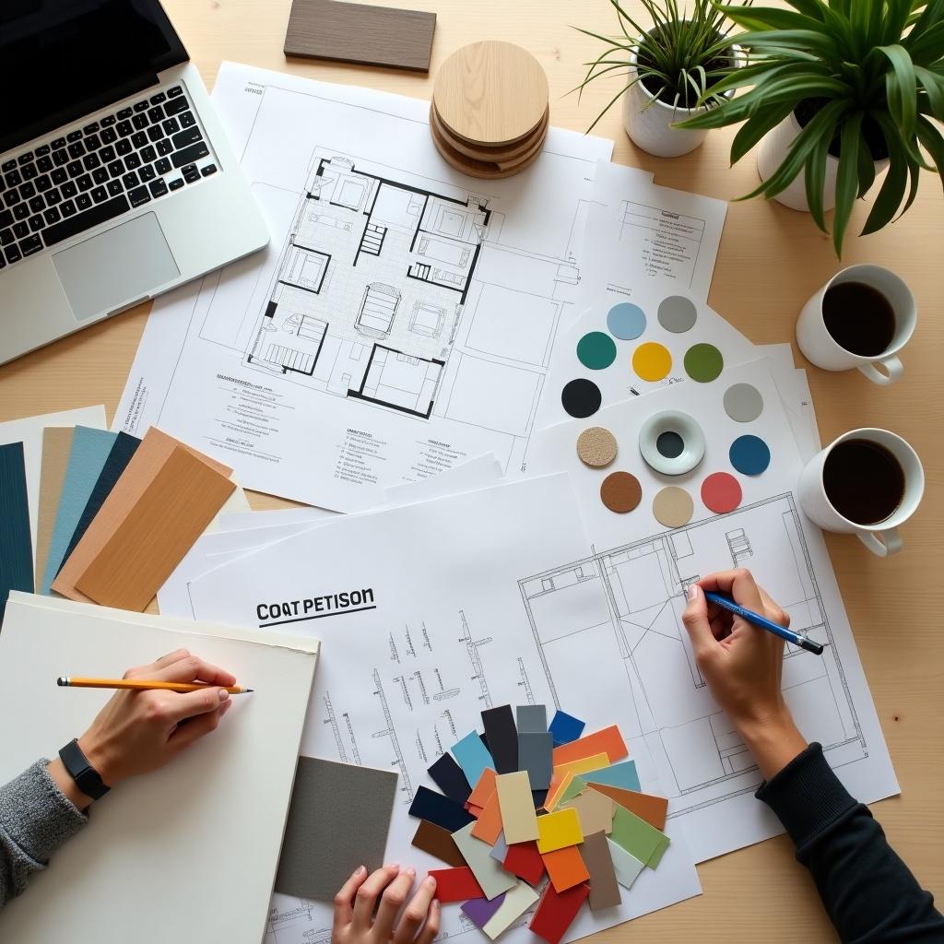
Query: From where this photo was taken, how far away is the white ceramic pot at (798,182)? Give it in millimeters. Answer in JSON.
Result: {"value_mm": 1110}
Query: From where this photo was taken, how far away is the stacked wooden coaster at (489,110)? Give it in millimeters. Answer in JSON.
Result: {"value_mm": 1099}
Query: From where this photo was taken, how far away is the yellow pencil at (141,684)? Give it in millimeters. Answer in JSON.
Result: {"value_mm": 998}
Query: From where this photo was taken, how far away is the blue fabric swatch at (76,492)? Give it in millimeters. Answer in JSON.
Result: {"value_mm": 1095}
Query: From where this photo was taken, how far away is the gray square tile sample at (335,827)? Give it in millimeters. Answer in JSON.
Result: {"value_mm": 1054}
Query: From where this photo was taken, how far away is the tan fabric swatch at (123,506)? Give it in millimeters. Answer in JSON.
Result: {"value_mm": 1092}
